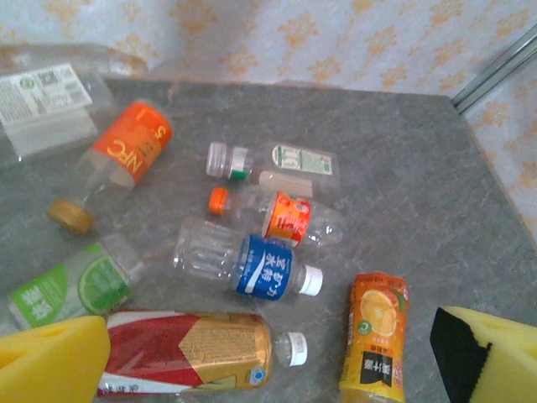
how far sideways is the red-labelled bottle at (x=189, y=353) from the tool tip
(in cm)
6.4 left
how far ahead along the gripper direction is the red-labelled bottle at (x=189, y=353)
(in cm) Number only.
11.6
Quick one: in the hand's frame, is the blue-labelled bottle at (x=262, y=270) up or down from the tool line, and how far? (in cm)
12.7 down
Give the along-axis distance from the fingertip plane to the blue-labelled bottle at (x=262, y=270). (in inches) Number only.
7.5
